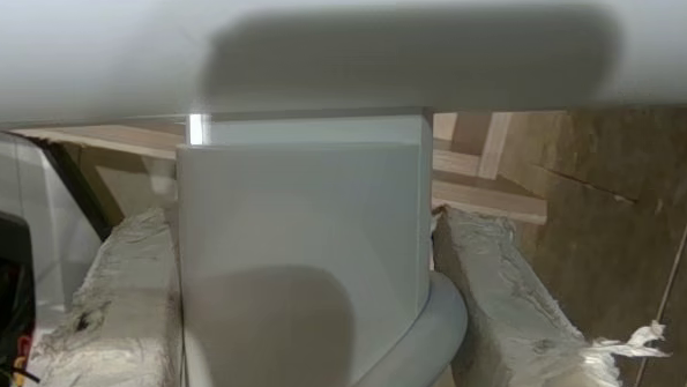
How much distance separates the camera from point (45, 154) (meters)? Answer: I'd say 0.792 meters.
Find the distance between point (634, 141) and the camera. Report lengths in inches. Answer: It's 27.7 inches away.
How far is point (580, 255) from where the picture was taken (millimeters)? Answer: Point (580, 255) sits about 763 millimeters away.
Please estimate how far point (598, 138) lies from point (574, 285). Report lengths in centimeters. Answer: They're about 14.6 centimeters apart.
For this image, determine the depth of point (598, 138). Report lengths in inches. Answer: I'd estimate 30.3 inches.
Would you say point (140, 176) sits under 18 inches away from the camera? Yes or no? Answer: no
